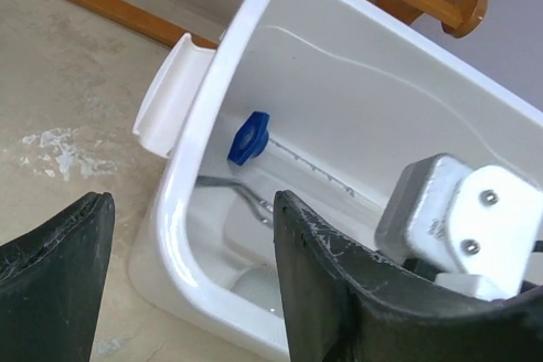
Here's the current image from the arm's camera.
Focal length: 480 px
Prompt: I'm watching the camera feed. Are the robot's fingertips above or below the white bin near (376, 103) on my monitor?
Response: In the 2D image, the robot's fingertips are below the white bin near (376, 103).

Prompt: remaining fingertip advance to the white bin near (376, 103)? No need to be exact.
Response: Moving straight along its axis, the tool tip reaches the level of the white bin near (376, 103) after 7 in.

